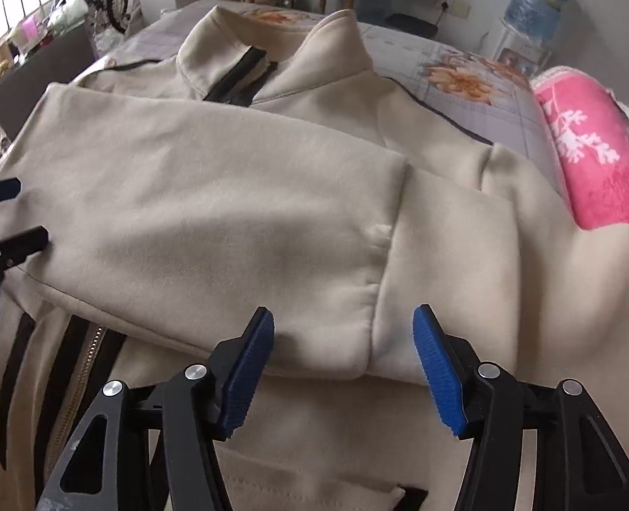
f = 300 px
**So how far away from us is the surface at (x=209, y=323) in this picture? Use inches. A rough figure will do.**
Roughly 4 inches

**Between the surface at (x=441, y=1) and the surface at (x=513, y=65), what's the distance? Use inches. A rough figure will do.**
Roughly 19 inches

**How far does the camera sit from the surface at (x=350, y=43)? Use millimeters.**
Roughly 178 millimeters

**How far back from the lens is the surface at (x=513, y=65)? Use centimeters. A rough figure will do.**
Roughly 94 centimeters

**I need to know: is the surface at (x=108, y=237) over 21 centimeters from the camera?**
No

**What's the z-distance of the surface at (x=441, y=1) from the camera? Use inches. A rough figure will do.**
Roughly 38 inches

